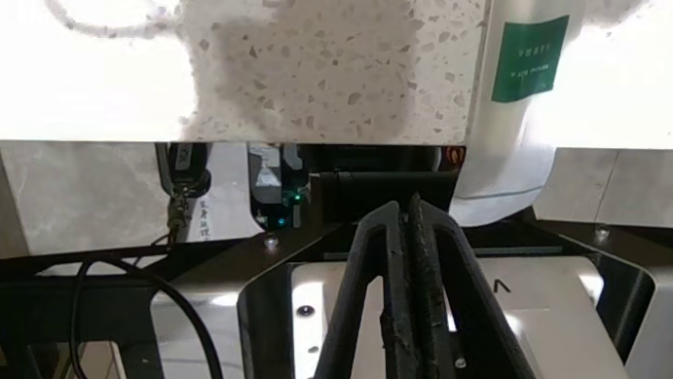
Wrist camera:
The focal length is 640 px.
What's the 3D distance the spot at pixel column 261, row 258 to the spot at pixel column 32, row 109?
~18.6 cm.
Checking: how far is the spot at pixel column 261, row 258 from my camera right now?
~39.7 cm.
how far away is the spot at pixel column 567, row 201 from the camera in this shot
~129.3 cm.
